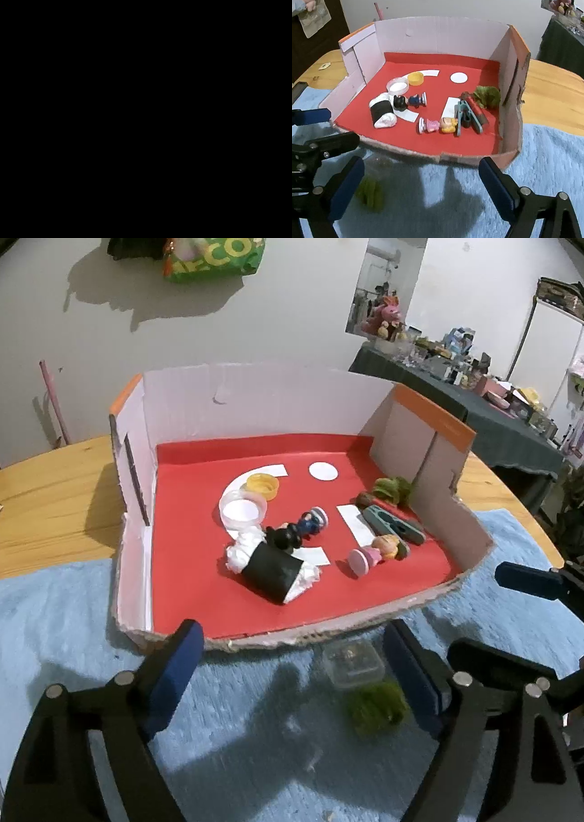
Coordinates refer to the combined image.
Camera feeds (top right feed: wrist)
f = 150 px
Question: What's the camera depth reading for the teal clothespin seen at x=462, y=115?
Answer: roughly 207 millimetres

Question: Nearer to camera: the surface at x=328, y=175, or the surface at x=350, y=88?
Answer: the surface at x=328, y=175

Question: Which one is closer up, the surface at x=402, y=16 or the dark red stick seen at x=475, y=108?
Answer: the dark red stick seen at x=475, y=108

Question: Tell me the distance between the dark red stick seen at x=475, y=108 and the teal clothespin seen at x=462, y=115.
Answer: roughly 21 millimetres

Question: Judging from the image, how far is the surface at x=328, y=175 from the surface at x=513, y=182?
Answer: roughly 224 millimetres

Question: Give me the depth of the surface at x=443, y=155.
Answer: roughly 132 millimetres

